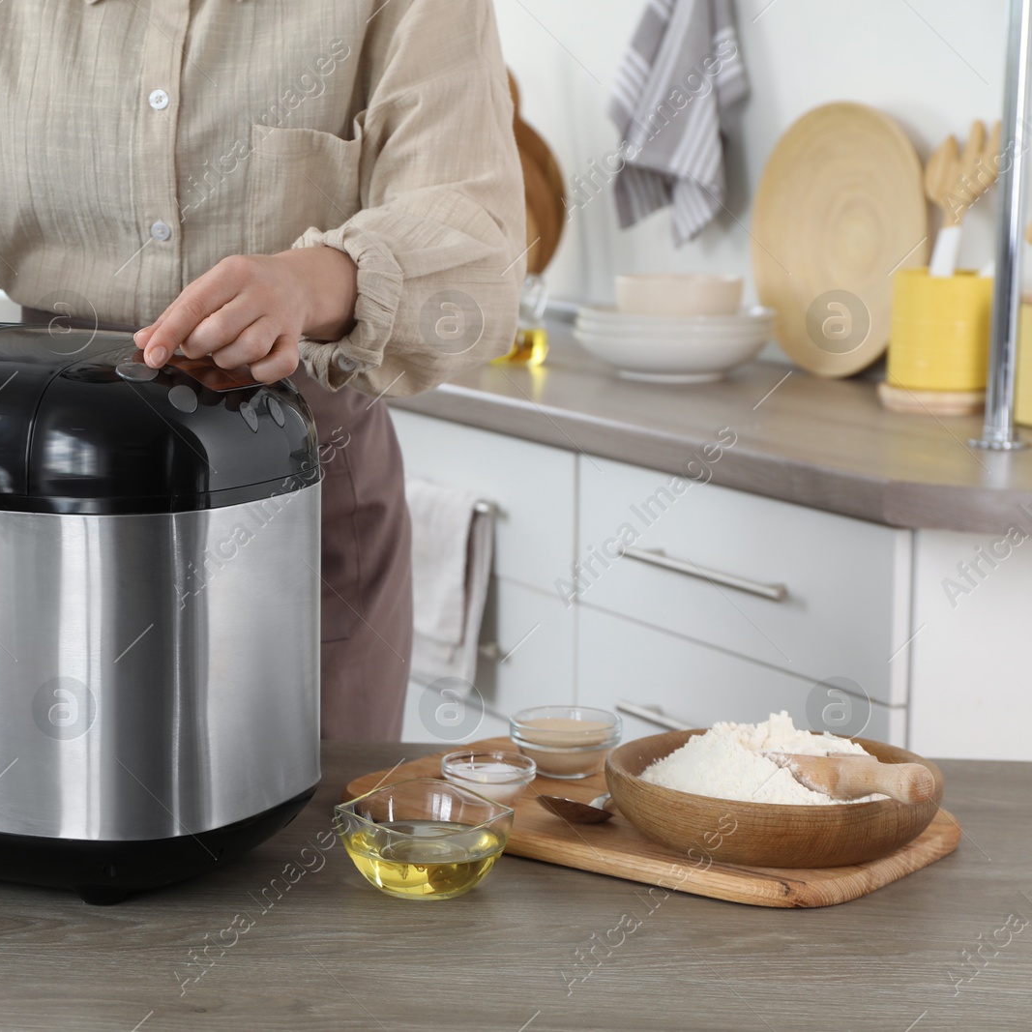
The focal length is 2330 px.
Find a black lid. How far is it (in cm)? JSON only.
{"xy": [0, 425], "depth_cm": 121.7}
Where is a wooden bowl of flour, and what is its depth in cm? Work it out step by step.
Position in the image: (761, 819)
Opposite edges: (613, 800), (923, 828)
Size in the image = √((923 − 613)² + (828 − 800)²) = 311 px
Real size ≈ 16.9 cm
Depth = focal length × real size ÷ size in the image = 2330 × 16.9 ÷ 311 = 126.6 cm
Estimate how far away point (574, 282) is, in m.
3.33
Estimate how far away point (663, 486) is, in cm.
237.1
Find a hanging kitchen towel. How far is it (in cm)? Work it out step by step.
Position in the image: (448, 577)
Opposite edges: (448, 676), (449, 487)
Size in the image = √((449 − 448)² + (676 − 487)²) = 189 px
Real size ≈ 22.2 cm
Depth = focal length × real size ÷ size in the image = 2330 × 22.2 ÷ 189 = 273.7 cm
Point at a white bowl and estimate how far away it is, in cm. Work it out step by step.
Position in the image: (675, 320)
Opposite edges: (575, 317), (773, 320)
Size in the image = √((773 − 575)² + (320 − 317)²) = 198 px
Real size ≈ 22.9 cm
Depth = focal length × real size ÷ size in the image = 2330 × 22.9 ÷ 198 = 269.5 cm
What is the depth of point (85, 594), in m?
1.20
